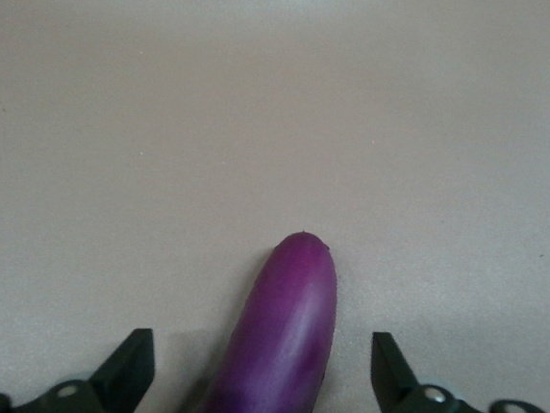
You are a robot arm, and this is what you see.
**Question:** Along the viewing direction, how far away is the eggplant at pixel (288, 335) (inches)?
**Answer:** 5.4in

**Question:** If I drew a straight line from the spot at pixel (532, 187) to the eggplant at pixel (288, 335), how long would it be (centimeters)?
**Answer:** 19.2cm

